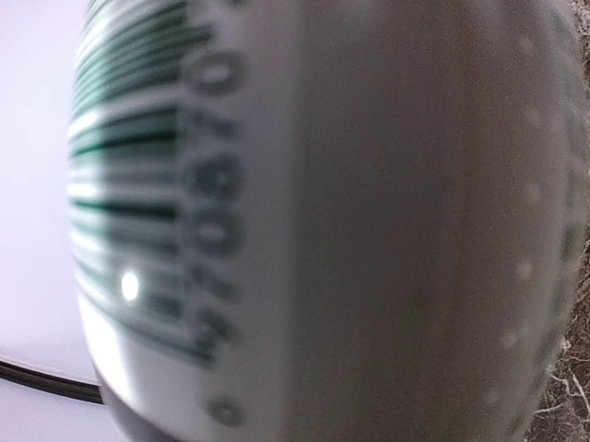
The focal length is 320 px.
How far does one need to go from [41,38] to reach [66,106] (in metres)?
0.19

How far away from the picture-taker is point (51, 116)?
1.549 ft

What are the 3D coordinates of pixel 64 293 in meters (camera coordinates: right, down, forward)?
(-0.433, 0.138, 0.497)

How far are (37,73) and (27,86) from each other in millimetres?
33

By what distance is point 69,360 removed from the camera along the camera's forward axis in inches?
19.72

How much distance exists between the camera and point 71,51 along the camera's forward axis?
468 millimetres

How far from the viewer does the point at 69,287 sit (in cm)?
50.0

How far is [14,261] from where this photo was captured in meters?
0.46

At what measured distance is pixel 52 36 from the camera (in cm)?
44.9

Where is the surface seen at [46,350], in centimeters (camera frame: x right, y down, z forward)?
(-50.0, 26.6, 48.6)

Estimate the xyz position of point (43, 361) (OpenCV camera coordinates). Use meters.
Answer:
(-0.515, 0.294, 0.484)

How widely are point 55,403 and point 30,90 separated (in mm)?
628

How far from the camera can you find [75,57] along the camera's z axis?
472mm

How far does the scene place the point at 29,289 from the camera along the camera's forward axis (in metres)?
0.47

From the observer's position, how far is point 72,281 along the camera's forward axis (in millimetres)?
501
